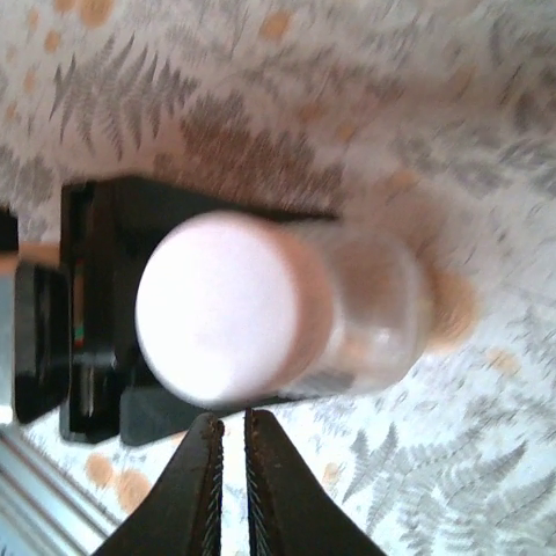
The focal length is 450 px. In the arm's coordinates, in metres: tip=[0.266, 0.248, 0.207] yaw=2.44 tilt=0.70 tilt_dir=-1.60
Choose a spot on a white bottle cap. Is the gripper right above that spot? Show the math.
White bottle cap: pixel (234, 309)
Going straight down, the gripper lands at: (384, 351)
Offset right in the picture ≈ 0.004 m
Offset up in the picture ≈ 0.026 m
Picture right, in the arm's axes = (cos(yaw), sin(yaw)) = (cos(2.44), sin(2.44)) = (-0.764, 0.645)
Picture up, in the arm's axes = (-sin(yaw), cos(yaw)) = (-0.645, -0.764)
Move = offset right × picture right + offset up × picture up = 0.004 × (-0.764, 0.645) + 0.026 × (-0.645, -0.764) = (-0.020, -0.017) m
Target = tip + move = (0.266, 0.248) + (-0.020, -0.017) = (0.246, 0.231) m
Length of the move = √((-0.020)² + (-0.017)²) = 0.026 m
Lined up (within 0.02 m)? 0.026 ≥ 0.02, so no
